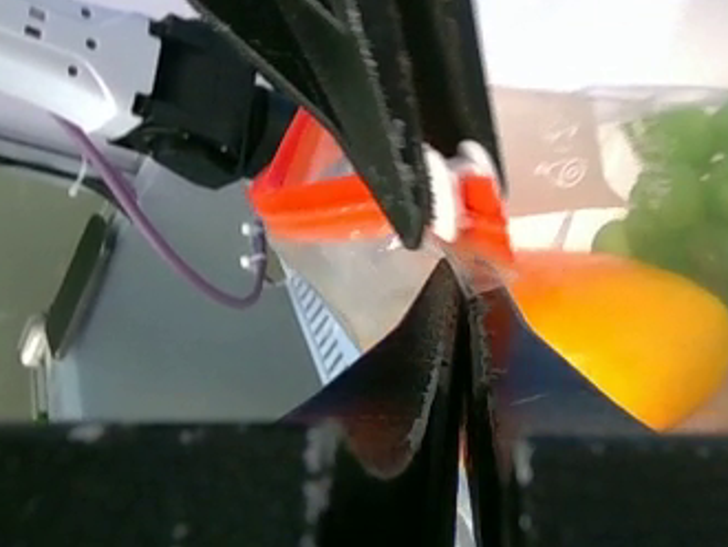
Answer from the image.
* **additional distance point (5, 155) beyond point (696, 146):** 52.5cm.
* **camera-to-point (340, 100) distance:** 15.2cm.
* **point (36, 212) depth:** 113.5cm.
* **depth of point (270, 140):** 55.6cm.
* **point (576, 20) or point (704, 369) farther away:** Point (576, 20).
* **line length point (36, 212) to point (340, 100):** 106.4cm.
